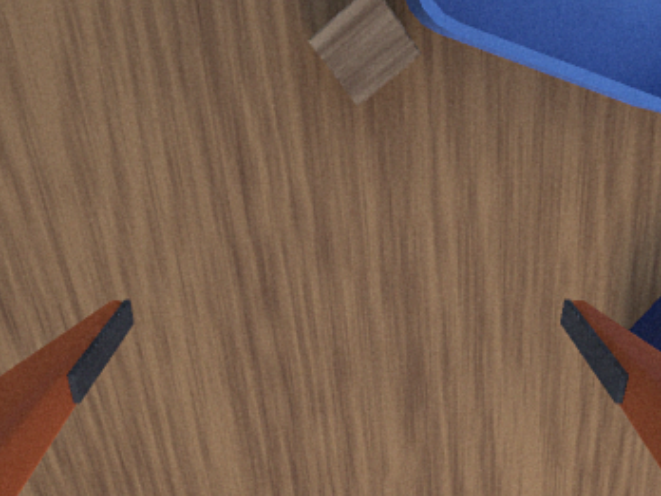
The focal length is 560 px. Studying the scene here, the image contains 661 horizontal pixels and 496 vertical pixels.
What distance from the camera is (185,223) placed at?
7.45 inches

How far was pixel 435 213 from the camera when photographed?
0.617 feet

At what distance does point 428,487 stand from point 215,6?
196 mm

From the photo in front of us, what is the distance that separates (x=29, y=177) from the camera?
184 mm

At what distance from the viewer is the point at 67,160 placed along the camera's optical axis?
18.2cm

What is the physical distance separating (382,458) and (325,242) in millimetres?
96

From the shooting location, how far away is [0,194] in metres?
0.186

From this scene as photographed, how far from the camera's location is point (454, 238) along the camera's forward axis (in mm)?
191

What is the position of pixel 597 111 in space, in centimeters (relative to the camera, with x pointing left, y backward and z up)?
(-8.4, -17.6, 4.3)

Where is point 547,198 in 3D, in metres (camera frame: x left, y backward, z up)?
(-0.072, -0.186, 0.016)

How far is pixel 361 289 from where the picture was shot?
198 millimetres

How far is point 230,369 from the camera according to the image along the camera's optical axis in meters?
0.210

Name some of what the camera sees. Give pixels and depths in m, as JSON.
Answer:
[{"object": "block", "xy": [365, 46], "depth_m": 0.149}]

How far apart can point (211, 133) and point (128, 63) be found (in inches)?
1.23
